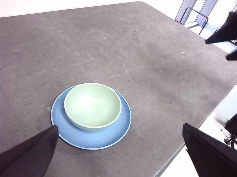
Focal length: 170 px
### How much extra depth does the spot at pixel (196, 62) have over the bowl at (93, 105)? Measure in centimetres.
Approximately 28.1cm.

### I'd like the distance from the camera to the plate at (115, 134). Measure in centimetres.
Approximately 41.8cm.

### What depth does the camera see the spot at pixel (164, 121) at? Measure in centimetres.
Approximately 48.7cm.

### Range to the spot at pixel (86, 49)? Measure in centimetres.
Approximately 64.0cm.

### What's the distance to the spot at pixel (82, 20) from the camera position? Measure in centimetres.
Approximately 78.9cm.

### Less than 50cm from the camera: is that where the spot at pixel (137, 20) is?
Nope.

